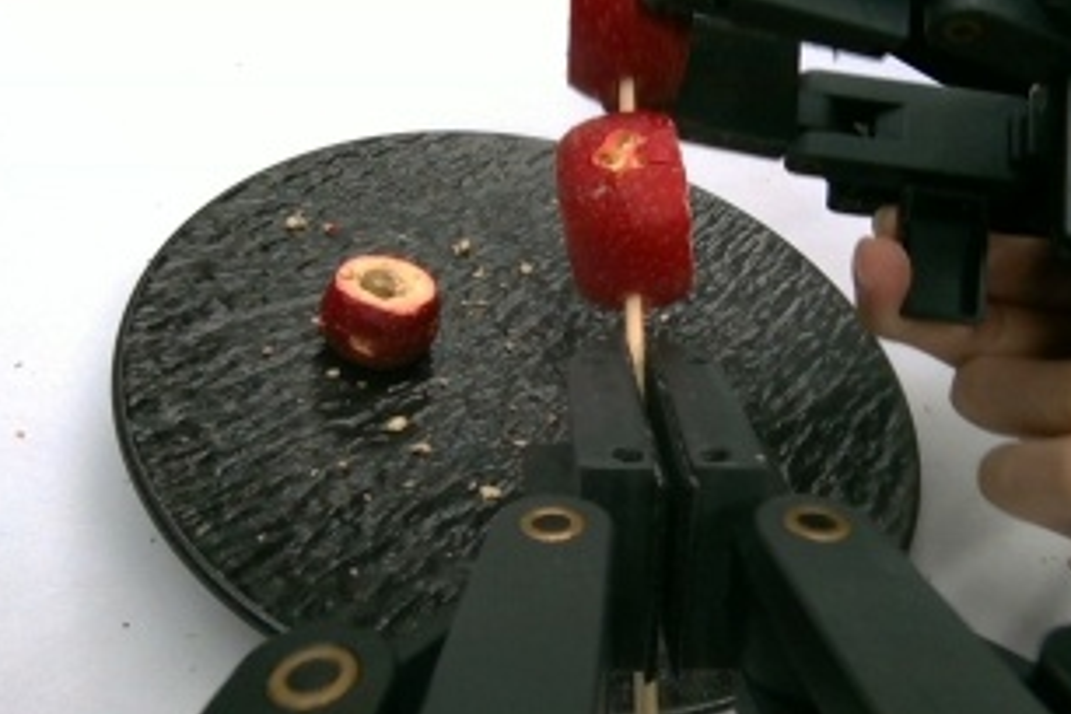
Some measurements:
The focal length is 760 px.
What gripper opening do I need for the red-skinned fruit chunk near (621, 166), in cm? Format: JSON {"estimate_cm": 1.8}
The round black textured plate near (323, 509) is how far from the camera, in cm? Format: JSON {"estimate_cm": 16.3}
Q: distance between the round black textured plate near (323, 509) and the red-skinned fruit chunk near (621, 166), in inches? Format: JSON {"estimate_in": 4.1}
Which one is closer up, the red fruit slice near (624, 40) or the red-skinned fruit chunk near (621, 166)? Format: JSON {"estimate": "red-skinned fruit chunk"}
